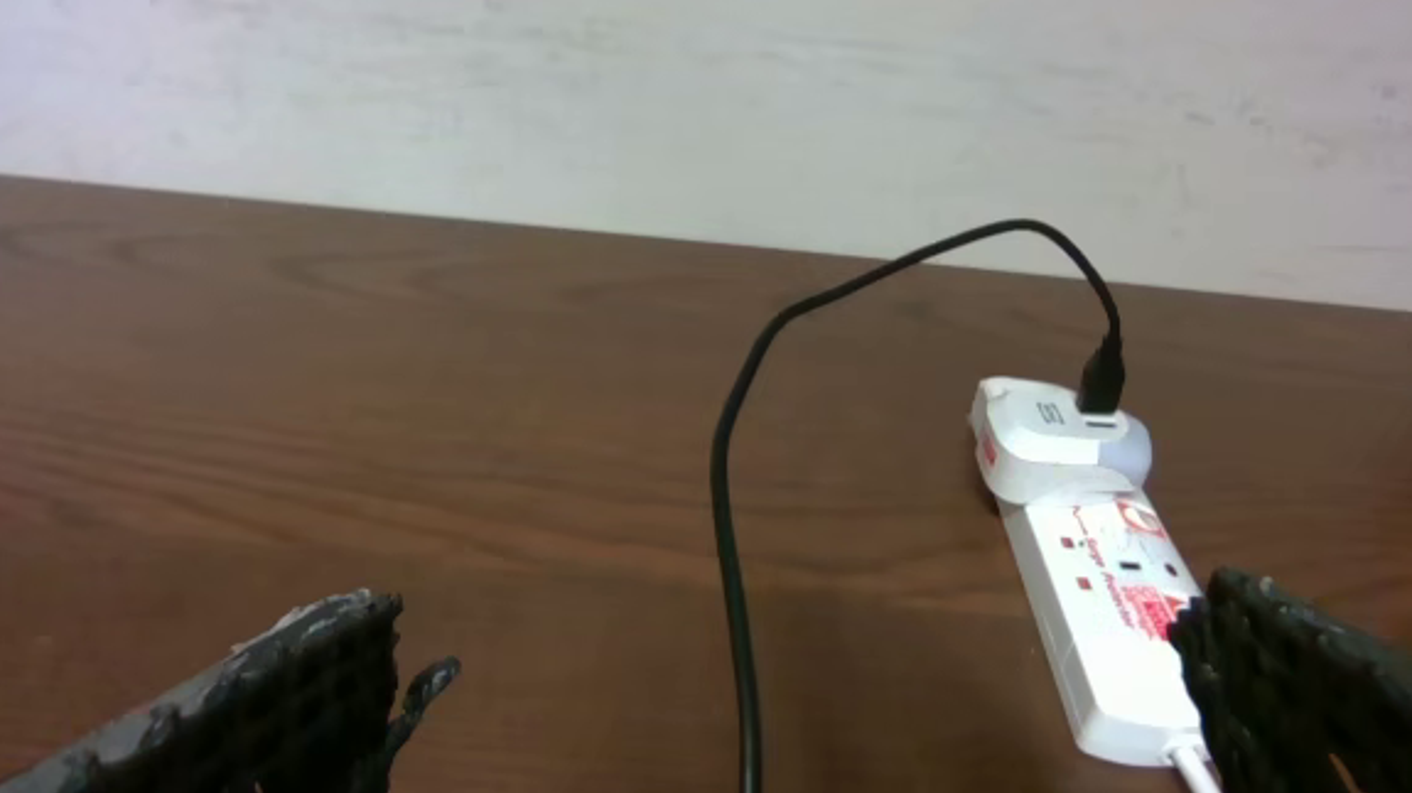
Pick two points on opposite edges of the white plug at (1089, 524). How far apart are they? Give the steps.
True size ≈ 16.0 cm
Endpoints: (1040, 384), (1173, 764)
Size in pixels = sqrt((1173 - 1040)^2 + (764 - 384)^2) = 403 px
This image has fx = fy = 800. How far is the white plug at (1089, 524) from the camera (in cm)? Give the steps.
Distance = focal length * true size / size in pixels = 800 * 16.0 / 403 = 31.8 cm
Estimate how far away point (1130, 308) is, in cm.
57.9
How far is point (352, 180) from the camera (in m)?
0.606
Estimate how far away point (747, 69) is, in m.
0.559
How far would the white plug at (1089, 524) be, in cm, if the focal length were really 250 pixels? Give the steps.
Distance = focal length * true size / size in pixels = 250 * 16.0 / 403 = 9.9 cm
